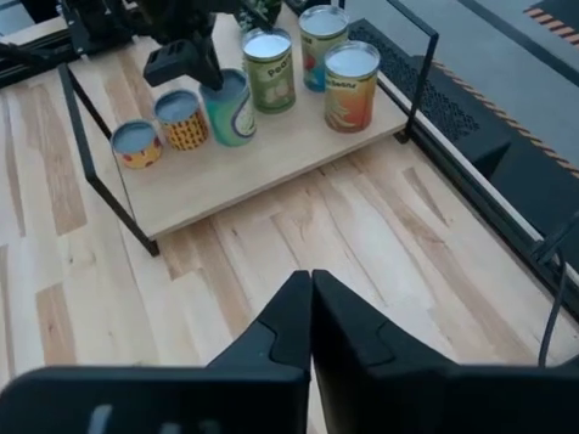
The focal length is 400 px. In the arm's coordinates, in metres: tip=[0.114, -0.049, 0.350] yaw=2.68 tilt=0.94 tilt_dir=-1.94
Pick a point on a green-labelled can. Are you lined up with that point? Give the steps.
Green-labelled can: pixel (228, 102)
Going straight down, the gripper lands at: (325, 428)
Gap right in the image ≈ -0.100 m
Gap up in the image ≈ 0.365 m
Image right, in the arm's axes = (cos(yaw), sin(yaw)) = (cos(2.68), sin(2.68)) = (-0.895, 0.445)
Image up, in the arm's axes = (-sin(yaw), cos(yaw)) = (-0.445, -0.895)
Move = gap right × image right + gap up × image up = -0.100 × (-0.895, 0.445) + 0.365 × (-0.445, -0.895) = (-0.073, -0.371) m
New position = tip + move = (0.114, -0.049) + (-0.073, -0.371) = (0.041, -0.420) m
Distance to move = √((-0.073)² + (-0.371)²) = 0.378 m
Lined up (within 0.02 m)? 0.378 ≥ 0.02, so no
